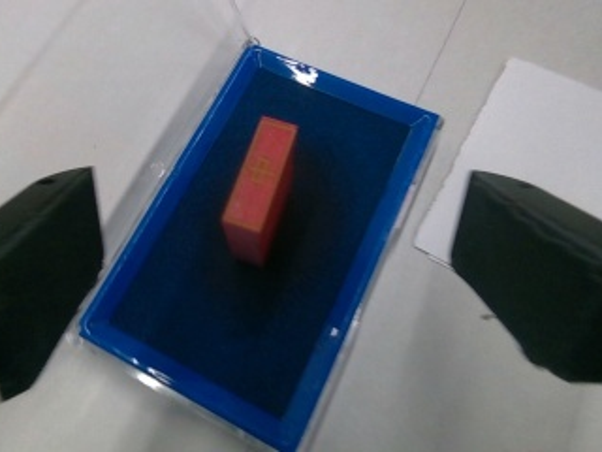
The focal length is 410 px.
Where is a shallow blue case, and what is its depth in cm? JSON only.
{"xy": [232, 328], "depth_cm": 13.7}
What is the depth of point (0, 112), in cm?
18.5
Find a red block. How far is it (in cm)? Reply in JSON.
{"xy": [262, 185], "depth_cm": 12.2}
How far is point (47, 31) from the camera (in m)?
0.20
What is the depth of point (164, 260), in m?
0.15
